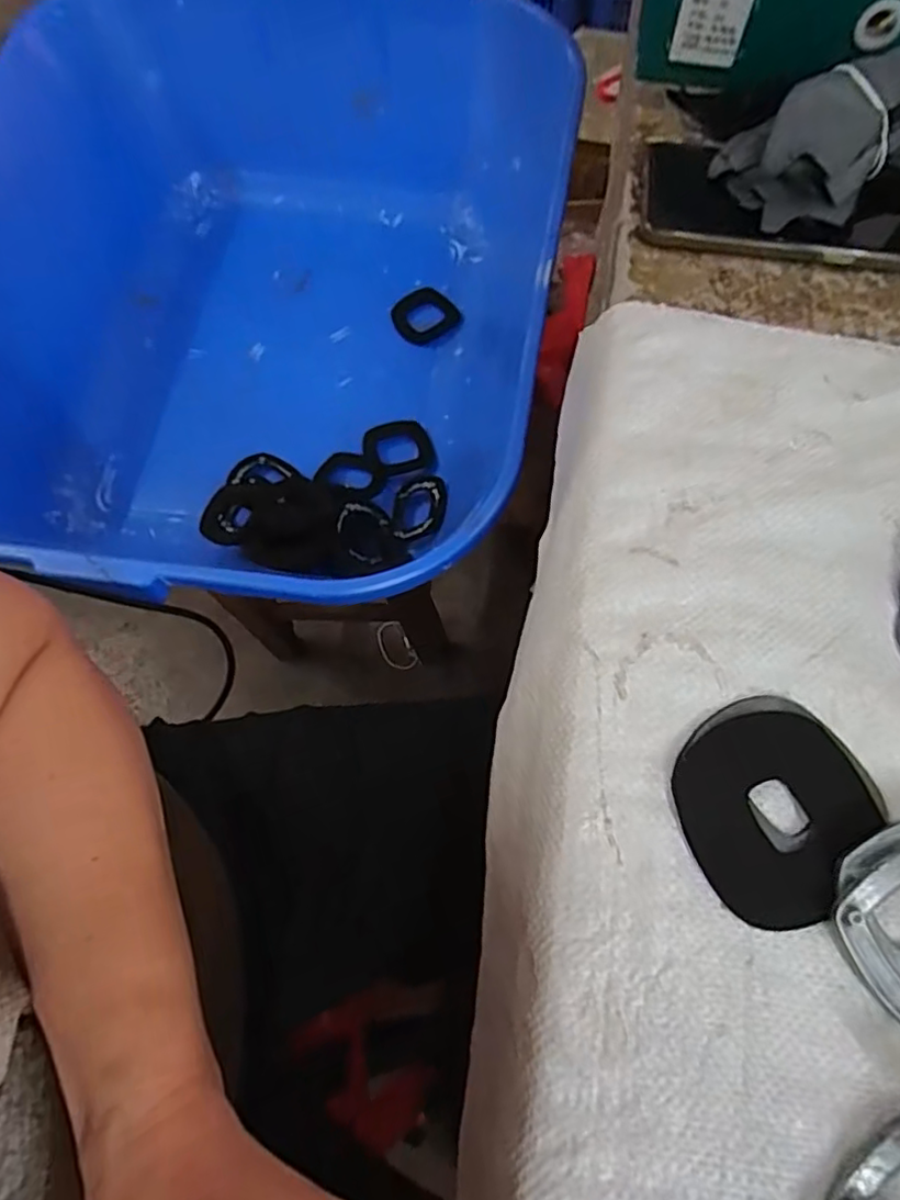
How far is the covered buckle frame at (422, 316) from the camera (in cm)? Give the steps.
Edges: (398, 335), (450, 299)
Actual size: about 6.4 cm
Size in pixels = sqrt((450 - 398)^2 + (335 - 299)^2) = 63 px
Focal length: about 680 px
Depth = focal length * actual size / size in pixels = 680 * 6.4 / 63 = 69.1 cm
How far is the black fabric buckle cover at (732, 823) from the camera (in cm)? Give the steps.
Edges: (679, 752), (833, 908)
Actual size: about 9.0 cm
Size in pixels = sqrt((833 - 679)^2 + (908 - 752)^2) = 219 px
Depth = focal length * actual size / size in pixels = 680 * 9.0 / 219 = 27.9 cm
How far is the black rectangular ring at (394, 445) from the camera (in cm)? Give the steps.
Edges: (361, 449), (435, 450)
Actual size: about 6.8 cm
Size in pixels = sqrt((435 - 361)^2 + (450 - 449)^2) = 74 px
Depth = focal length * actual size / size in pixels = 680 * 6.8 / 74 = 62.5 cm
